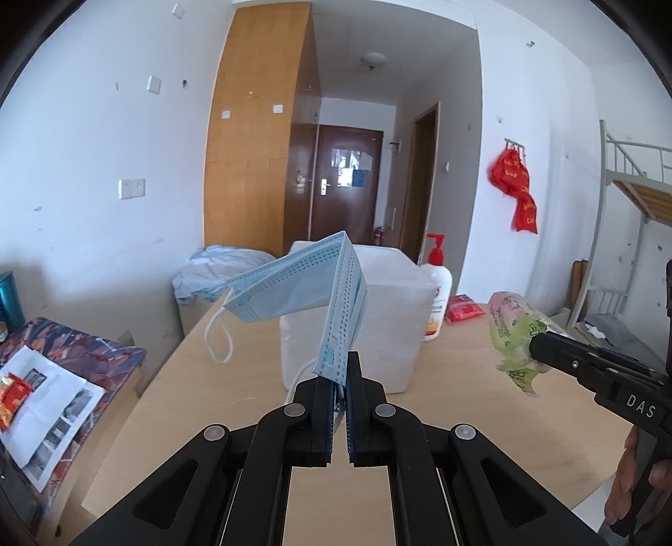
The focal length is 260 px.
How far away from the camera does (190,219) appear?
1.41 meters

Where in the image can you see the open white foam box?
(370, 319)

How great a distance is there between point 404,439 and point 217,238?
1.87 metres

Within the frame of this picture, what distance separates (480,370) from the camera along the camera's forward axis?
0.39 metres

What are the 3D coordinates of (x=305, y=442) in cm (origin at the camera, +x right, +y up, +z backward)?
(-1.0, -4.6, -7.0)

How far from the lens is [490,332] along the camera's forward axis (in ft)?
0.58

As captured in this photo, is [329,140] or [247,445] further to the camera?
[329,140]

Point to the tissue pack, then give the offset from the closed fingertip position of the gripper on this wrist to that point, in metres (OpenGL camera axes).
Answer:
(515, 332), offset (0.133, 0.005, -0.028)

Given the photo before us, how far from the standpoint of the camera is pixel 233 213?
1604mm

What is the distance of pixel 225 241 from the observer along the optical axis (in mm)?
1682

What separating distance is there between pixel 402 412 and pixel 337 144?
14.024 ft

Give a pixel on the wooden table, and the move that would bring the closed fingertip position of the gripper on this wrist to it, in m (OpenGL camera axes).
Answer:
[235, 387], offset (-0.139, -0.094, -0.187)

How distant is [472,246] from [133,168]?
205.5 cm

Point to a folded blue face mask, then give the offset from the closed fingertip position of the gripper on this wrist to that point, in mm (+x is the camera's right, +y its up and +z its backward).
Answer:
(311,286), offset (-15, 38, -23)

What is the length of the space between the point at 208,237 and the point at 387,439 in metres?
1.90

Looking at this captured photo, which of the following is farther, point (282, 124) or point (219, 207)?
point (219, 207)

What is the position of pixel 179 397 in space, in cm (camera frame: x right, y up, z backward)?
(-21.0, -14.0, -27.8)

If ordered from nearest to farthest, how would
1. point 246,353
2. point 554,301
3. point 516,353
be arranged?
point 516,353 < point 246,353 < point 554,301

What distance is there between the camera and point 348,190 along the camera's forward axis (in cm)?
392.6

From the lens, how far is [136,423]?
216mm

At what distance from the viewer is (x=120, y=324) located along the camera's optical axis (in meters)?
0.83
